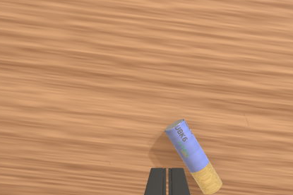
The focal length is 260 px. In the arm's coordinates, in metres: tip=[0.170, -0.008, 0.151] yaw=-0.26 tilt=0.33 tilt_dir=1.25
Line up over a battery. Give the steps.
Battery: at (193, 156)
Where the gripper would land: (164, 141)
Gap right in the picture: about 0.017 m
Gap up in the picture: about -0.007 m
Picture right, in the arm's axes = (cos(yaw), sin(yaw)) = (cos(-0.26), sin(-0.26)) = (0.966, -0.257)
Picture up, in the arm's axes = (-sin(yaw), cos(yaw)) = (0.257, 0.966)
Move = gap right * picture right + gap up * picture up = 0.017 * (0.966, -0.257) + (-0.007) * (0.257, 0.966) = (0.015, -0.011) m
Goal = tip + move = (0.170, -0.008) + (0.015, -0.011) = (0.185, -0.019) m
Length of the move = sqrt(0.015^2 + (-0.011)^2) = 0.019 m
Lined up already (within 0.02 m)? 0.019 < 0.02, so yes
